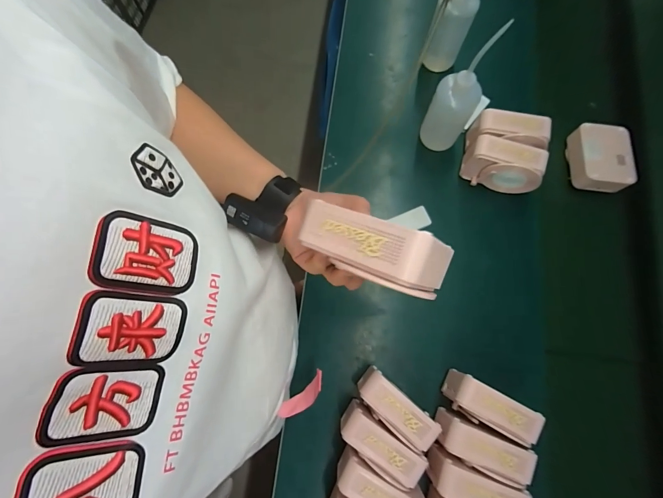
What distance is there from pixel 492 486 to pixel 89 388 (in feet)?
1.711

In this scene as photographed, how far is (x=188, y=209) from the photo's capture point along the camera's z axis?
221 millimetres

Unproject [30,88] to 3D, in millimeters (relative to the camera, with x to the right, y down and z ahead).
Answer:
(-136, -72, 153)

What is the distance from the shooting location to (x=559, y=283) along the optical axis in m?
0.659

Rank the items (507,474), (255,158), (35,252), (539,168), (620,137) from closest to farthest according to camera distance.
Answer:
(35,252), (255,158), (507,474), (539,168), (620,137)

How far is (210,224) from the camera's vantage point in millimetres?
238

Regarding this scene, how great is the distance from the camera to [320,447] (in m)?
0.576

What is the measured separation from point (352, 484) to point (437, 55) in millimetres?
783

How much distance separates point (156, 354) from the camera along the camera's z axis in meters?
0.197

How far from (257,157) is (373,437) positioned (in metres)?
0.416

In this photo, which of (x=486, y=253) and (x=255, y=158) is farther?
(x=486, y=253)

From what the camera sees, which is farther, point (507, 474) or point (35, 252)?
point (507, 474)

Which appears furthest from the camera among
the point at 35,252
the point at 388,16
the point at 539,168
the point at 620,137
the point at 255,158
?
the point at 388,16

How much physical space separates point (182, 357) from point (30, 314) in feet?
0.270

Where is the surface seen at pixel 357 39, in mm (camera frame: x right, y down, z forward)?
(63, -496, 802)

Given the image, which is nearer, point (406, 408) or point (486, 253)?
point (406, 408)

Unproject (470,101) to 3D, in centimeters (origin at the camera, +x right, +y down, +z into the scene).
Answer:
(23.1, -24.5, 56.1)

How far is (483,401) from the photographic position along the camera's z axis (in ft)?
1.612

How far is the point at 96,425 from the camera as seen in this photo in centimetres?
18.1

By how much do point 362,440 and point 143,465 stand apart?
14.16 inches

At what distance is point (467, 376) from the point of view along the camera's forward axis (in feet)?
1.680

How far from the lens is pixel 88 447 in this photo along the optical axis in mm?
178

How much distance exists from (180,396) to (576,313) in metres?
0.707
